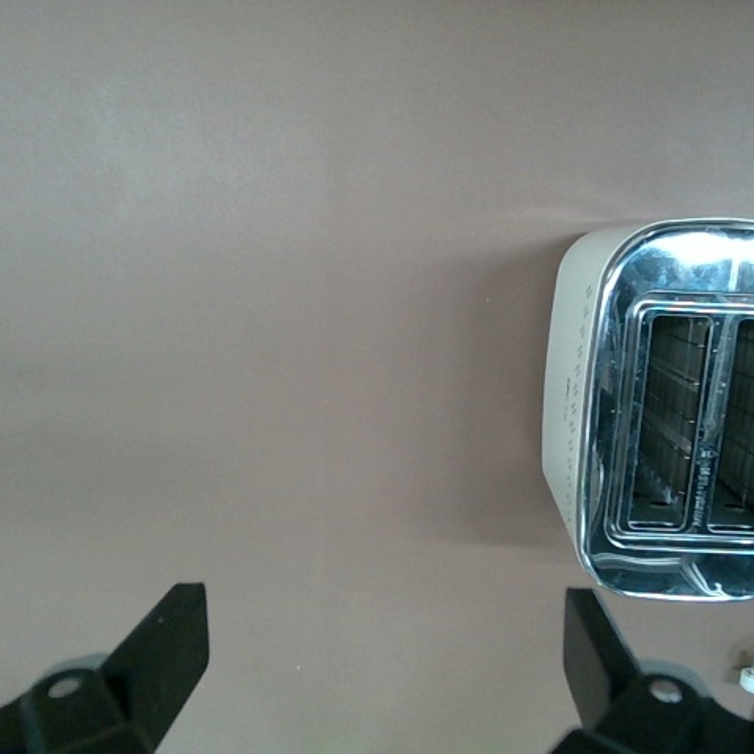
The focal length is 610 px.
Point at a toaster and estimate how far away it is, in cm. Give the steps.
Pixel: (698, 330)
Edge pixels: (672, 597), (707, 220)
Apparent size = √((707 − 672)² + (597 − 220)²) = 379 px
True size ≈ 24.2 cm
Depth = focal length × true size / apparent size = 610 × 24.2 / 379 = 38.9 cm
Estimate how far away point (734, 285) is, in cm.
35.6
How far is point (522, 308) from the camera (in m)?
0.543
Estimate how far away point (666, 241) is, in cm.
35.5
